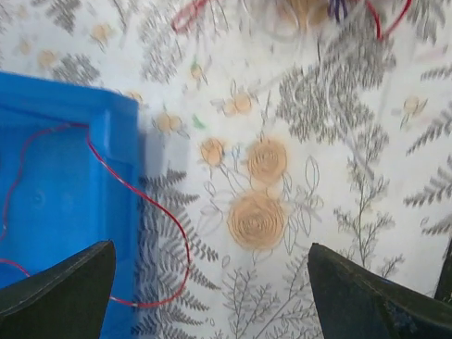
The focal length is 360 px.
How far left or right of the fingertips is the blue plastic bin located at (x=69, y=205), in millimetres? Left by 120 millimetres
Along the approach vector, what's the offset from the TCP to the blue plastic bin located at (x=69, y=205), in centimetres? About 11.2 centimetres
